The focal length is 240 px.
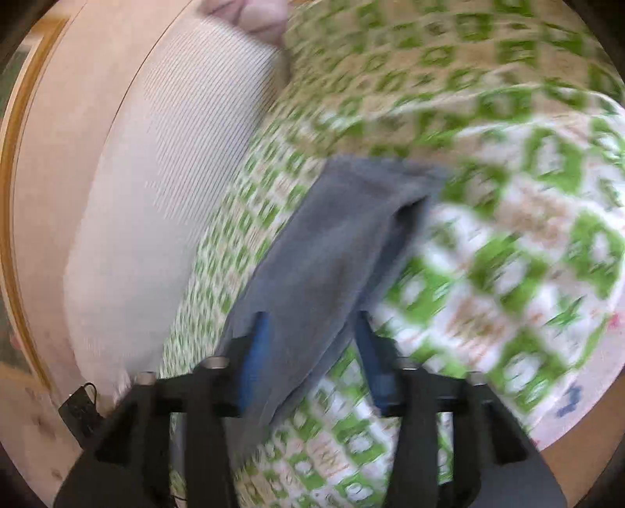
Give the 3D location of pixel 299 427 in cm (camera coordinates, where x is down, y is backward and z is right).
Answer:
(15.1, -17.8, -1.0)

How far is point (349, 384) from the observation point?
0.522 ft

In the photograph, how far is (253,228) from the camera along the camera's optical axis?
35.3 centimetres

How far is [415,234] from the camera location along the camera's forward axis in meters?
0.169

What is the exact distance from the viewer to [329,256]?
0.228m

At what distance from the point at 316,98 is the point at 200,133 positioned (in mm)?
308

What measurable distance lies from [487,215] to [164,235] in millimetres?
641

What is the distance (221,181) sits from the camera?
0.536 metres

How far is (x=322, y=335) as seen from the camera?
21.0cm

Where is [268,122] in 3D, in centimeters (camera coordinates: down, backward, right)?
(-27.5, -41.6, -8.5)

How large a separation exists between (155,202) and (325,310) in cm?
51.1

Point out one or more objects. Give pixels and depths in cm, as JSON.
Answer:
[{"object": "pants", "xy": [332, 242], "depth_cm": 23.0}]

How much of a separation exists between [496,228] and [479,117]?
91 mm

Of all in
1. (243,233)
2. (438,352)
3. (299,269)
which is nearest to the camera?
(438,352)

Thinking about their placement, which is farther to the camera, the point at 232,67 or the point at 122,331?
the point at 122,331

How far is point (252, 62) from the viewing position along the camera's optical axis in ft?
1.315

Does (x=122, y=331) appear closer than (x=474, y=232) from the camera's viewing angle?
No

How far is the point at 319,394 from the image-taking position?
0.176 meters
